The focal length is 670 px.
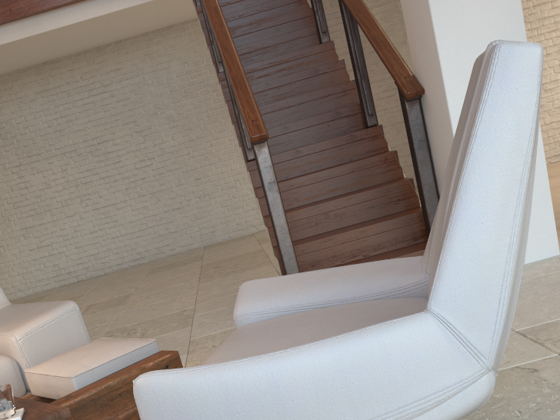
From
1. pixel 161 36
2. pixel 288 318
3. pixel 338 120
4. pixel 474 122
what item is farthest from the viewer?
pixel 161 36

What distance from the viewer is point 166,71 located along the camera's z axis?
9.26 meters

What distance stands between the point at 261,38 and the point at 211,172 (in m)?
3.25

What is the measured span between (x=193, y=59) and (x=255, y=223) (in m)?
2.28

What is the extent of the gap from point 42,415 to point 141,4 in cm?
672

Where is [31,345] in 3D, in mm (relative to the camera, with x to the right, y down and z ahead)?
(-1093, 584, 2833)

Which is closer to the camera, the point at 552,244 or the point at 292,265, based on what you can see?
the point at 552,244

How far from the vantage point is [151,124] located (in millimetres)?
9266

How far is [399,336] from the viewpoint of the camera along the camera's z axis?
135 centimetres

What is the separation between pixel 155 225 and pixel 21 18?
3027 millimetres

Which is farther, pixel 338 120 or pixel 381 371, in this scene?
pixel 338 120

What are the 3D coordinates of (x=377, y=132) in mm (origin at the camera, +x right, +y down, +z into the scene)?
(682, -528, 4996)

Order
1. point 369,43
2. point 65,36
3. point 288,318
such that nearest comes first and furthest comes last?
1. point 288,318
2. point 369,43
3. point 65,36

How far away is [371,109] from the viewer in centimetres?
502

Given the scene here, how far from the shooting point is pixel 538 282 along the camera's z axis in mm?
3312

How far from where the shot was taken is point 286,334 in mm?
1801

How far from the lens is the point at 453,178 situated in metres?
1.51

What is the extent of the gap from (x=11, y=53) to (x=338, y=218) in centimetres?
543

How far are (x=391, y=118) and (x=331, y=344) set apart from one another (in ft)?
11.1

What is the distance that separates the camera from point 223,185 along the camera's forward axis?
9.39 meters

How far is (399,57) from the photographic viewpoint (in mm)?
4227

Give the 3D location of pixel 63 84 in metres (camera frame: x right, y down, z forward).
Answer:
(-2.86, -1.63, 9.14)

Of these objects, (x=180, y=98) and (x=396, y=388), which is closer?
(x=396, y=388)
